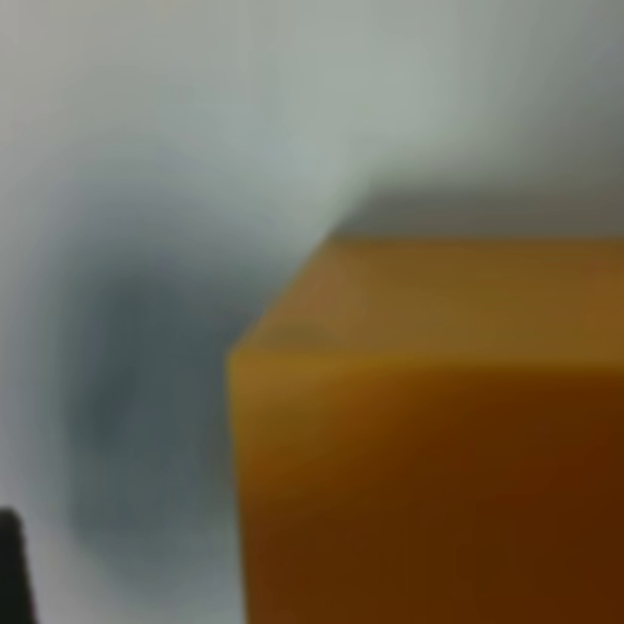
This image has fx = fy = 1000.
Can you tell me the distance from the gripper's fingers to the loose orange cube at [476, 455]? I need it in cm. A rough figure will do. 4 centimeters
